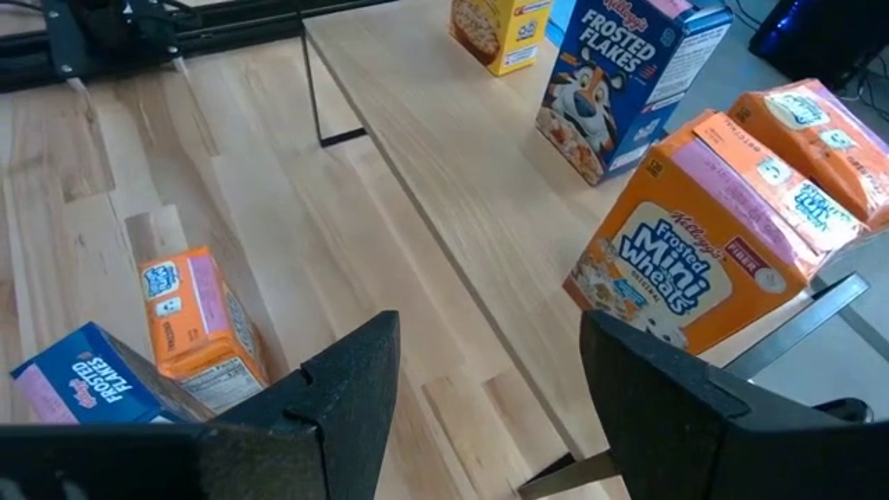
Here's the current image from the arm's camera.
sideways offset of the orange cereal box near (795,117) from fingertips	0.13 meters right
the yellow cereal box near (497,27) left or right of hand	right
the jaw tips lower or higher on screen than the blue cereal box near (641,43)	lower
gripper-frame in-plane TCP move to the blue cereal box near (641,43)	0.09 meters right and 0.08 meters up
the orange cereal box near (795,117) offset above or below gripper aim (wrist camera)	0.04 meters up
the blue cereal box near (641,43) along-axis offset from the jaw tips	0.17 meters
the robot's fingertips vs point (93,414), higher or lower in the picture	higher
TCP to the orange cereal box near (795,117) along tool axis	0.10 meters
